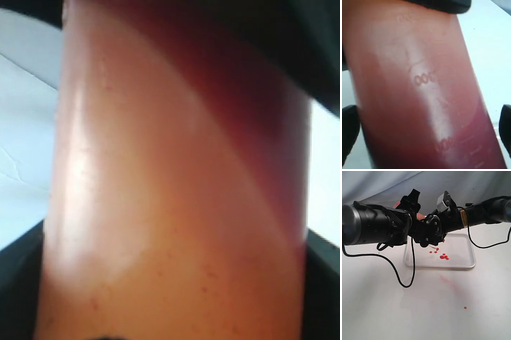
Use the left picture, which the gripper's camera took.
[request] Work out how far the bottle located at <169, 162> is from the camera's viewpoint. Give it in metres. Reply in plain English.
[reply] The distance between the lens and the bottle located at <169, 162> is 0.076 m.
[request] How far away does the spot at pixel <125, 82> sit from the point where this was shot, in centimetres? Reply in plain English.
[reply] The spot at pixel <125, 82> appears at a camera distance of 7.6 cm.
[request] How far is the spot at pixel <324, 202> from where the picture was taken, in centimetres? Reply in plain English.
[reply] The z-distance from the camera to the spot at pixel <324, 202> is 35.4 cm.
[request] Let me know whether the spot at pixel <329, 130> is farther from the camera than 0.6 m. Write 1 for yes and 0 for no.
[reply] 0
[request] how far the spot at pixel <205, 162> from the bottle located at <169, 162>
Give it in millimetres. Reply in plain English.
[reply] The segment joining the spot at pixel <205, 162> and the bottle located at <169, 162> has a length of 8 mm.
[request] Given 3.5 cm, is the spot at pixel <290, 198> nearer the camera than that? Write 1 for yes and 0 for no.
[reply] 0
